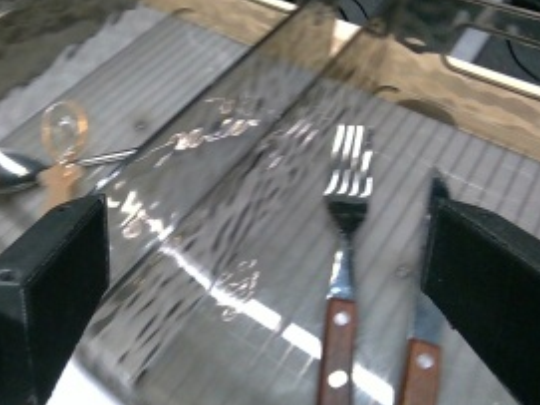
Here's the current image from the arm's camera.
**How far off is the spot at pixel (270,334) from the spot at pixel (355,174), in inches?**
Around 4.3 in, point to point.

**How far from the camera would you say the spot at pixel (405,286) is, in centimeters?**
I'd estimate 22.6 cm.

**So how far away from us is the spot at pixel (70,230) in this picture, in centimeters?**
Looks like 7.5 cm.

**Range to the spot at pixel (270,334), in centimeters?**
21.0 cm.

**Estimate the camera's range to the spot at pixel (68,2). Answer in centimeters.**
Roughly 29.3 cm.

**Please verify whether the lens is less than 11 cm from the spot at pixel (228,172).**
no

